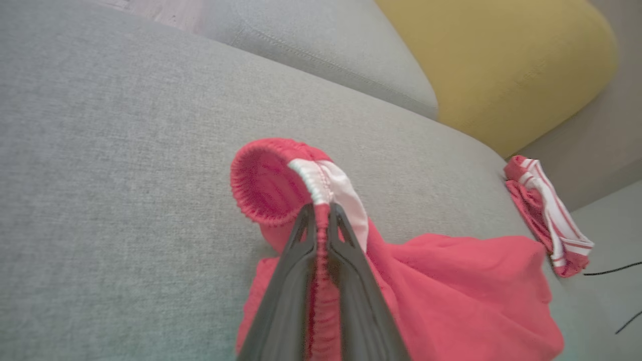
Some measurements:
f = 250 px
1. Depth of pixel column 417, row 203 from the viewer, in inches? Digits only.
9.6
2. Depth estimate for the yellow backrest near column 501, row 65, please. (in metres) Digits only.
0.572
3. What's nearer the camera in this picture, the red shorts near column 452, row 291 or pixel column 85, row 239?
pixel column 85, row 239
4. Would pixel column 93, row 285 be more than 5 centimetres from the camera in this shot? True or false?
True.
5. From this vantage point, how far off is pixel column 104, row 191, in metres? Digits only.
0.122
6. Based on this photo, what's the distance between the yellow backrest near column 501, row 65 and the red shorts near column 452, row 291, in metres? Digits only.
0.667
